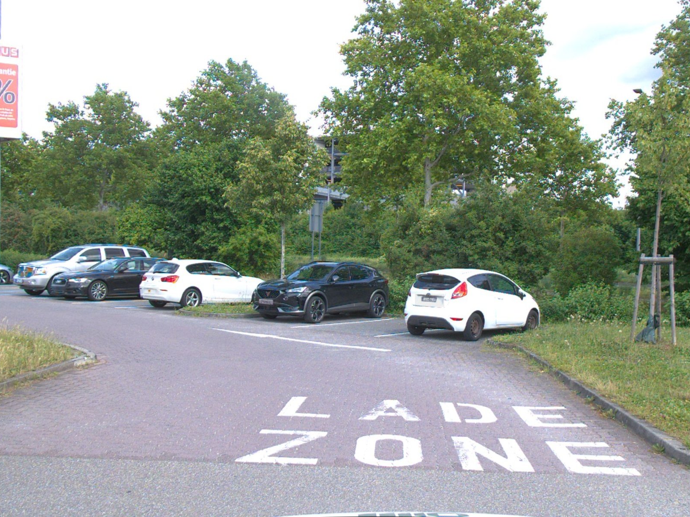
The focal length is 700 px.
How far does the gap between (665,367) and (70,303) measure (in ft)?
61.5

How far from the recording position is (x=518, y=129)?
37042mm

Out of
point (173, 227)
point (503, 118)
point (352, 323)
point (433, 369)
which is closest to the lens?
point (433, 369)

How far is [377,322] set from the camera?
1830 cm

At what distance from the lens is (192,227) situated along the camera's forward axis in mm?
32496

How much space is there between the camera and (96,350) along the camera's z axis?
11414 millimetres

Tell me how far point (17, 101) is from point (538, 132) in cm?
2794

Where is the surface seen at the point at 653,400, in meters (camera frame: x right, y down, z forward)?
(3.22, 1.41, 7.13)

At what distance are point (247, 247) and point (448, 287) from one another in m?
18.4

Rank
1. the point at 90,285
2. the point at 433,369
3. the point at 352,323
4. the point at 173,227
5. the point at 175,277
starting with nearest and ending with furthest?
the point at 433,369 < the point at 352,323 < the point at 175,277 < the point at 90,285 < the point at 173,227

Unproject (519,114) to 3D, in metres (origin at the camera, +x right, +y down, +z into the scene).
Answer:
(8.54, -6.72, 33.67)

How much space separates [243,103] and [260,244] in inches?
578

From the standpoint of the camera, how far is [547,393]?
27.4ft

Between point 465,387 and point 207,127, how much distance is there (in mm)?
36137

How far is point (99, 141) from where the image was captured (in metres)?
56.7

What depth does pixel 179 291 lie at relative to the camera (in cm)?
2023

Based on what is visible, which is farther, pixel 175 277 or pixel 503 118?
pixel 503 118

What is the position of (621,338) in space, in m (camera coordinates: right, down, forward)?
(4.42, 1.22, 10.96)

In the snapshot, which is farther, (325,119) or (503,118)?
(325,119)

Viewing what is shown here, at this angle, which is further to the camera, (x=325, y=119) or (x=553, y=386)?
(x=325, y=119)

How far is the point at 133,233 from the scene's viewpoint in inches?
1309

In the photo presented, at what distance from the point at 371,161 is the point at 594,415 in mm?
26701

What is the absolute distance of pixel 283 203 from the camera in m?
21.2
